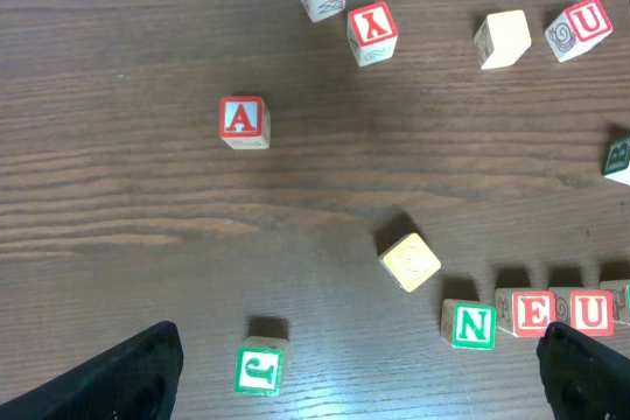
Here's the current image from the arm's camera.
Q1. Suppose the gripper slides to the right. Is it moving away from the green-lettered cube near <259, 369>?
Options: Yes | No
A1. Yes

Q2. Answer left or right: which side of the yellow-faced cube near <410, 261> is the hand on in the photo?
Options: left | right
A2. left

Q3. Determine whether the green-lettered cube near <259, 369> is down or up from the yellow-faced cube near <410, 261> in the image.
Options: up | down
A3. down

Q4. i'm wondering: would 6 centimeters forward leave the fingertips short of the green-lettered cube near <259, 369>?
Options: No | Yes
A4. Yes

